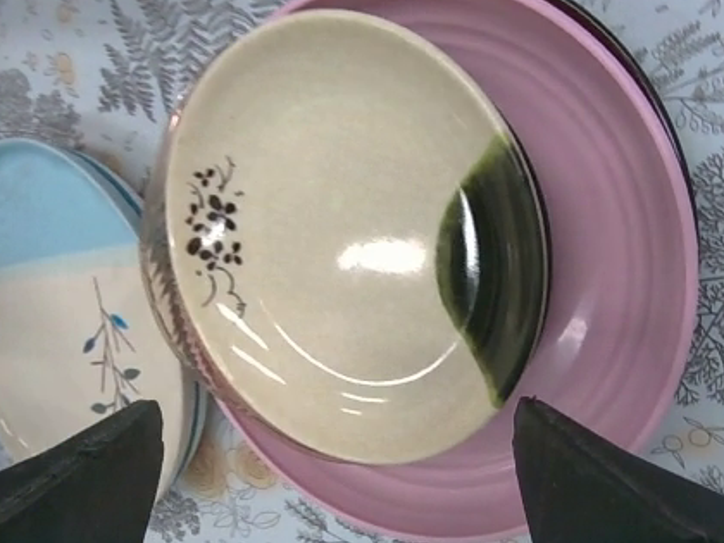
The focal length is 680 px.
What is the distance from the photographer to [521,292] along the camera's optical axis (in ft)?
0.627

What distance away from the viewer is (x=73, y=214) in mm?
327

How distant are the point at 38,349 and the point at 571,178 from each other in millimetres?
297

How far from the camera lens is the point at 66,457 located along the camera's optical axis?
0.332ft

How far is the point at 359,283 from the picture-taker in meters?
0.239

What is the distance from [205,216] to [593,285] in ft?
0.477

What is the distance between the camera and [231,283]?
0.885 feet

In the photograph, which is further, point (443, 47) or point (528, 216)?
point (443, 47)

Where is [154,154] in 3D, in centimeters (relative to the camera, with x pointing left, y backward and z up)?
(10.2, -33.5, 5.7)

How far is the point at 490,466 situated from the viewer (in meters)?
0.243

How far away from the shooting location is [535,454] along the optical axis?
130 millimetres

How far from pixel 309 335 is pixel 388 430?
48mm

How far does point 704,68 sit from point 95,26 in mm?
275

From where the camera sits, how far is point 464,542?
0.235 metres

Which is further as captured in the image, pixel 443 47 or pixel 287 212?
pixel 287 212

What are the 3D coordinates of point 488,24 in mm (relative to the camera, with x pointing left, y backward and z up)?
(-38, -212, 74)

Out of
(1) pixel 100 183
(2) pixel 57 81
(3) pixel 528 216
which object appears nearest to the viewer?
(3) pixel 528 216

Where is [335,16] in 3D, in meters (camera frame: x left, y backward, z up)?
(0.008, -0.203, 0.074)

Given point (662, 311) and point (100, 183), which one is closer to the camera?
point (662, 311)

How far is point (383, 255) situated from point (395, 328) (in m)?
0.025

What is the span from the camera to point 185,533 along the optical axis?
375mm

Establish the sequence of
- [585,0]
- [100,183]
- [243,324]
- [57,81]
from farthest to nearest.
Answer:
[57,81] → [100,183] → [243,324] → [585,0]

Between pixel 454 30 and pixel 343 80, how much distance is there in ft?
0.128
